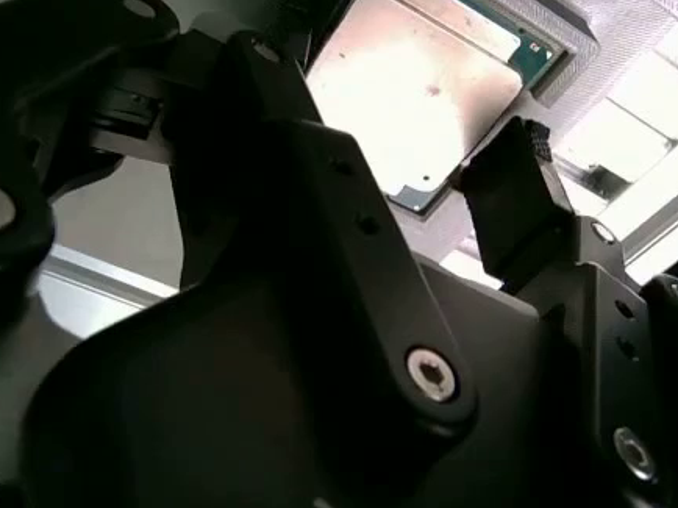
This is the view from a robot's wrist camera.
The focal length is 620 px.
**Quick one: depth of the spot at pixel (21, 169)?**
6.8 cm

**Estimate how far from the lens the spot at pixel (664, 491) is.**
7.6 cm

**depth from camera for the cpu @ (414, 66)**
13.3 cm

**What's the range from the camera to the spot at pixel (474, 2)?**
12.6 cm

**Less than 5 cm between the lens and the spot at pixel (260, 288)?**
no

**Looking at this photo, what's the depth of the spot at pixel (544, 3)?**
12.5 cm

